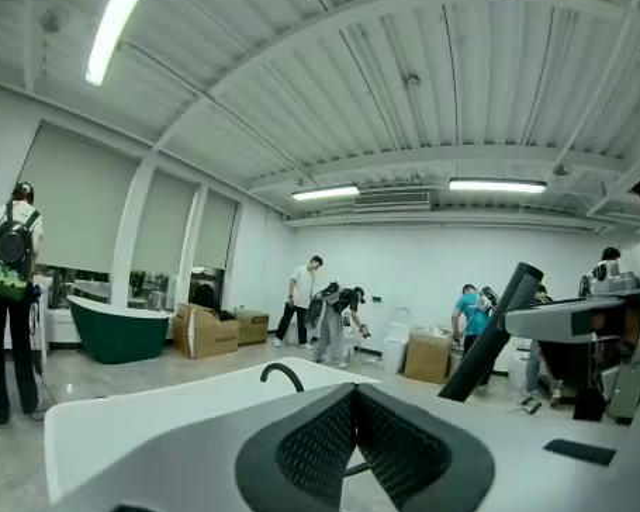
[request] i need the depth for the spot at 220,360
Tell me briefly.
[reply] Roughly 247 centimetres from the viewpoint.
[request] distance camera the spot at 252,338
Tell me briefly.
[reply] Maybe 332 centimetres.
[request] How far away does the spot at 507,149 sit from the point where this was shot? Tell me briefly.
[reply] Its depth is about 162 centimetres.
